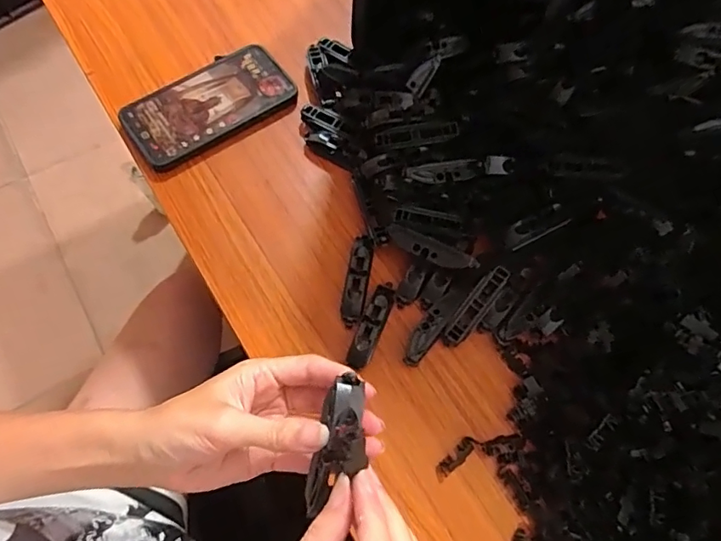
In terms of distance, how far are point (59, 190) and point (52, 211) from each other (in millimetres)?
58

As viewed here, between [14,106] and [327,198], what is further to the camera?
[14,106]

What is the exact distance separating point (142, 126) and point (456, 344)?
355mm

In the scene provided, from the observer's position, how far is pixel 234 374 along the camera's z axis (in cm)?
28.8

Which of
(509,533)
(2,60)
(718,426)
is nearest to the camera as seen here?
(718,426)

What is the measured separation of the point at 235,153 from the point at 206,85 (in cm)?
8.2

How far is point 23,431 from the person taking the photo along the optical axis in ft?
0.952

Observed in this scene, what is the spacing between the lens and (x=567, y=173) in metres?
0.458

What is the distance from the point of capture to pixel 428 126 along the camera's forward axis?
1.500ft

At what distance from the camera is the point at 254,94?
50.4cm

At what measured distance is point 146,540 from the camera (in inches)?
16.77

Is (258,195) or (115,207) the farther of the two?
(115,207)

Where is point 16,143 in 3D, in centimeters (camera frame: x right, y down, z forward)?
(-84.3, -31.1, 125.6)

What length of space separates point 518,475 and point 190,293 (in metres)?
0.477

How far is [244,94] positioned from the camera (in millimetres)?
503

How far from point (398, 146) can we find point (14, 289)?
3.356ft

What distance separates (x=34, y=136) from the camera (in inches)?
49.48

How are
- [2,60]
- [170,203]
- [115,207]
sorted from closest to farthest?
[170,203] < [115,207] < [2,60]

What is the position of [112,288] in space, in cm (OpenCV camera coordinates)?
(-56.2, 4.2, 115.6)

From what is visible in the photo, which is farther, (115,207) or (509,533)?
(115,207)

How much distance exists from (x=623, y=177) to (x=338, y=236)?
10.31 inches

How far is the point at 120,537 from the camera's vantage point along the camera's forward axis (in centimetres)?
39.6

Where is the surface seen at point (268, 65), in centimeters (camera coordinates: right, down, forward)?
(-9.4, -20.9, 52.7)
